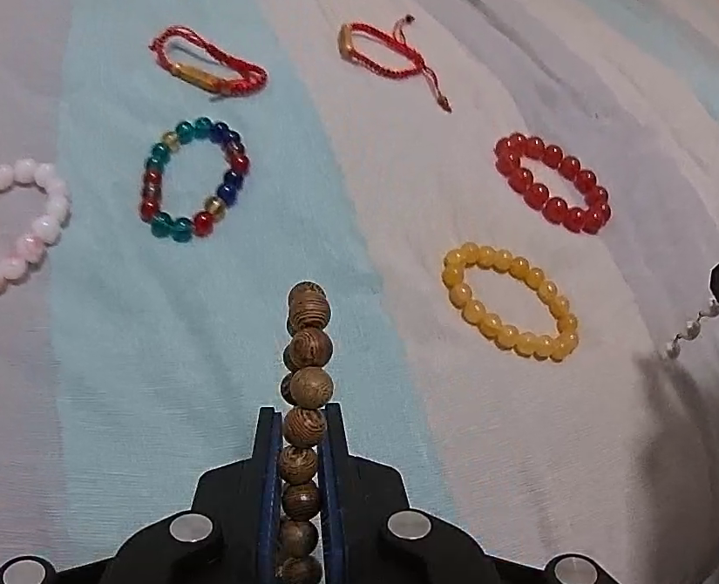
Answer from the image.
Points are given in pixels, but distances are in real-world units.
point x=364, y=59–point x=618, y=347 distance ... 230 millimeters
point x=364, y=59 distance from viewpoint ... 324 millimeters
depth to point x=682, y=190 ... 356 millimeters
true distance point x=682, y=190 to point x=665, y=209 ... 45 millimeters
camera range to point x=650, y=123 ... 402 millimeters
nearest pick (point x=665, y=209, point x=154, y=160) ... point x=154, y=160
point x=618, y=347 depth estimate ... 253 millimeters
